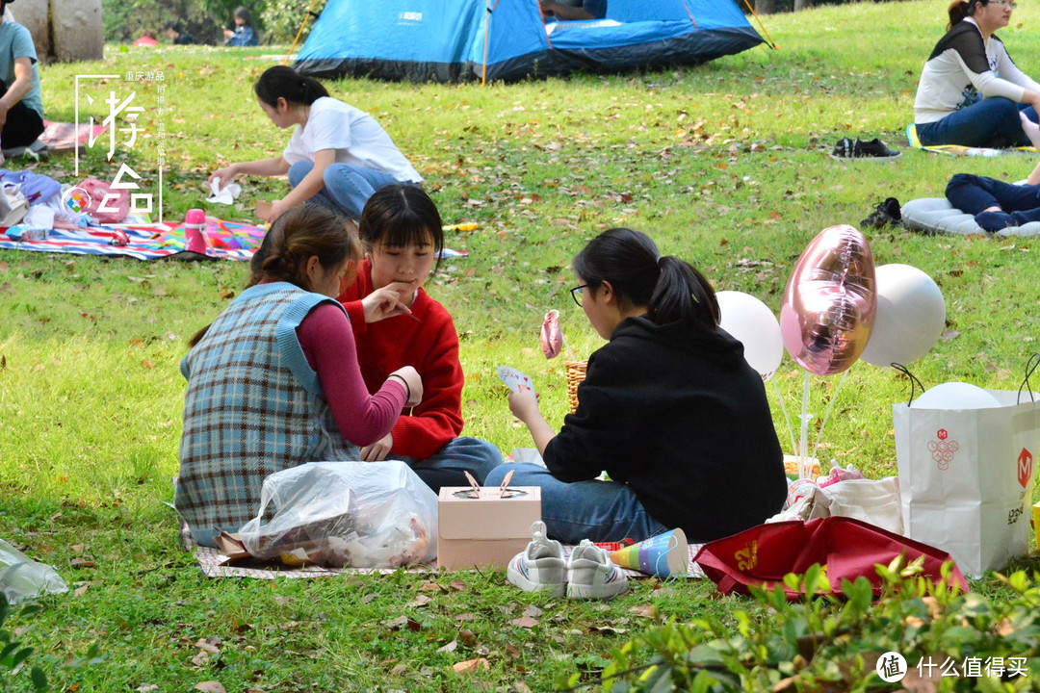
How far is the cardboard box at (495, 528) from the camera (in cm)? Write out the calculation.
Edges: (437, 518), (541, 518)
Real size across the line of sight ≈ 30.4 cm
Size in the image = 541 − 437 = 104 px
Focal length ≈ 2050 px
Distance = focal length × real size / size in the image = 2050 × 30.4 / 104 = 599.2 cm
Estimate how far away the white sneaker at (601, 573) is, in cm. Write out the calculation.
Edges: (567, 576), (626, 576)
Real size across the line of sight ≈ 16.1 cm
Size in the image = 626 − 567 = 59 px
Distance = focal length × real size / size in the image = 2050 × 16.1 / 59 = 559.4 cm
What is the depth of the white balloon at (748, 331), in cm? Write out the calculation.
Edges: (716, 292), (776, 371)
Real size across the line of sight ≈ 36.2 cm
Size in the image = √((776 − 716)² + (371 − 292)²) = 99 px
Distance = focal length × real size / size in the image = 2050 × 36.2 / 99 = 749.6 cm
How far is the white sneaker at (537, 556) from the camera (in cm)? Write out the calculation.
Edges: (536, 521), (536, 592)
Real size across the line of sight ≈ 19.4 cm
Size in the image = 592 − 521 = 71 px
Distance = focal length × real size / size in the image = 2050 × 19.4 / 71 = 560.1 cm
